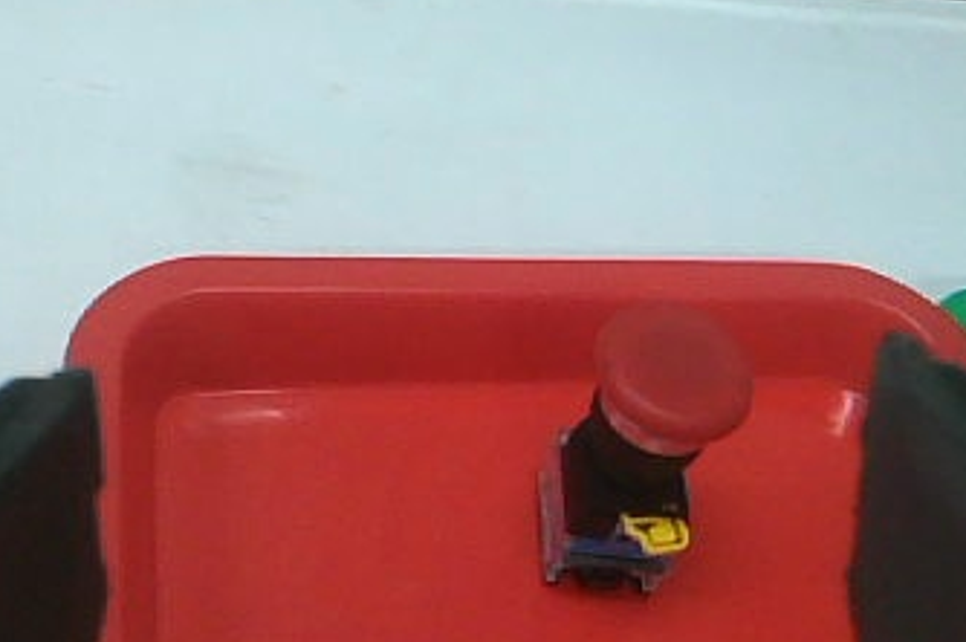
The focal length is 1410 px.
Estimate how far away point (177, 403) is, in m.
0.388
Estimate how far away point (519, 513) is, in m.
0.386
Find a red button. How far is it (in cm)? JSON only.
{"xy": [672, 368], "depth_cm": 33.4}
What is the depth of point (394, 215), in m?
0.459
